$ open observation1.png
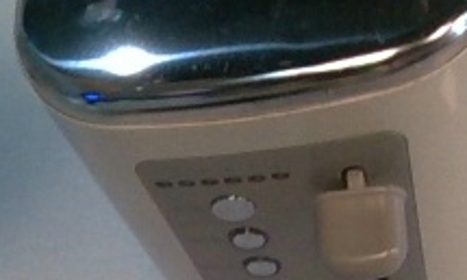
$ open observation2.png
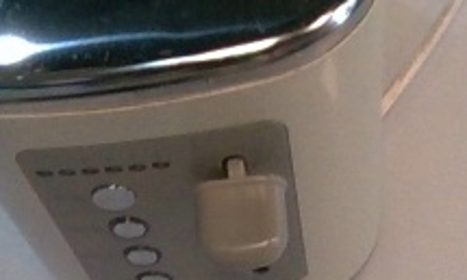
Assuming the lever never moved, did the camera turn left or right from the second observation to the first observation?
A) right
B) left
B)

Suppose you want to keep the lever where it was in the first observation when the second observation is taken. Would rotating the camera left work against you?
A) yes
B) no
B)

